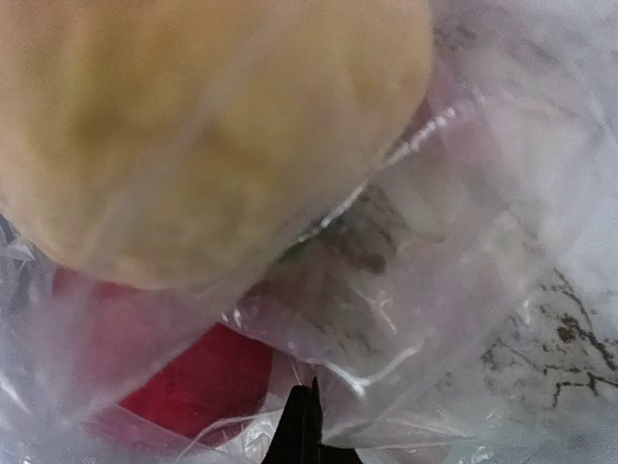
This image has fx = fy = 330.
Query: How much distance separates the camera from the surface at [358, 169] (inches)?
Result: 2.8
Query: Assess if the surface at [445, 424] is at a larger distance from the camera than the surface at [318, 221].
Result: no
Query: From where this photo was taken, how far away is the surface at [320, 433] (inches)?
Result: 2.7
Query: Can you tell how far the surface at [519, 306] is from the camera (inches)?
Result: 1.9
